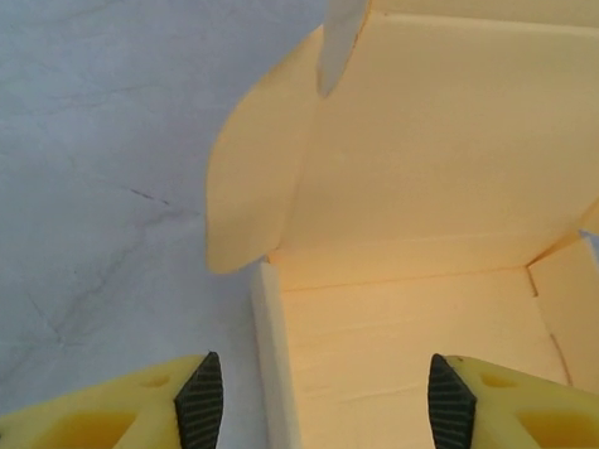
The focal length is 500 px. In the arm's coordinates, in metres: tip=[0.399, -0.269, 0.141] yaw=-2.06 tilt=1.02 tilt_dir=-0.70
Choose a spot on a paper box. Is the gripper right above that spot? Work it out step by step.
Paper box: at (510, 85)
Where the gripper would land: (226, 435)
Offset right in the picture: about 0.055 m
Offset up in the picture: about 0.082 m
Picture right, in the arm's axes = (cos(yaw), sin(yaw)) = (cos(-2.06), sin(-2.06)) = (-0.470, -0.883)
Picture up, in the arm's axes = (-sin(yaw), cos(yaw)) = (0.883, -0.470)
Move = offset right * picture right + offset up * picture up = 0.055 * (-0.470, -0.883) + 0.082 * (0.883, -0.470) = (0.047, -0.087) m
Goal = tip + move = (0.399, -0.269) + (0.047, -0.087) = (0.446, -0.356) m
Distance to move = sqrt(0.047^2 + (-0.087)^2) = 0.099 m
Lined up (within 0.02 m)? 0.099 >= 0.02, so no
